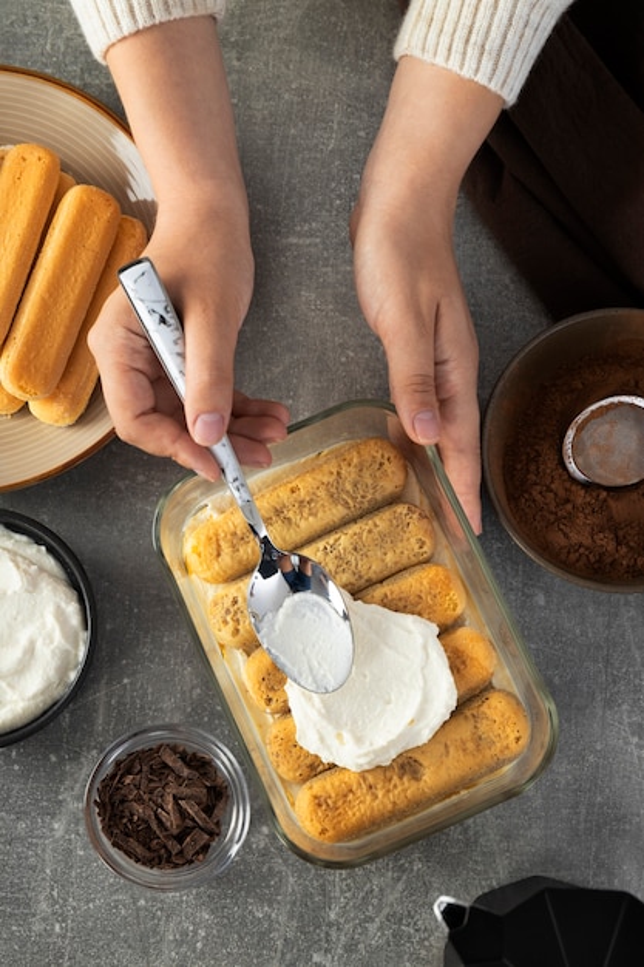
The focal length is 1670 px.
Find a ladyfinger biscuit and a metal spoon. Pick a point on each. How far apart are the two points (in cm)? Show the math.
Ladyfinger biscuit: at (416, 773), depth ~ 73.8 cm
Metal spoon: at (277, 570), depth ~ 73.3 cm
Difference across the image ~ 10.9 cm
Depth difference = 73.8 - 73.3 = 0.5 cm
Straight-line distance = sqrt(difference across the image**2 + depth difference**2) = sqrt(10.9**2 + 0.5**2) = 10.9 cm
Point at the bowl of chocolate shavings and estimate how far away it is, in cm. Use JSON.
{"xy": [167, 807], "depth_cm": 76.9}
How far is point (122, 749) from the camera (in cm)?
78.1
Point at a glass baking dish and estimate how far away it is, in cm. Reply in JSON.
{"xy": [445, 550], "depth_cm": 76.9}
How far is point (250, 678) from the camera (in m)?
0.75
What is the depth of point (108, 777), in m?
0.78
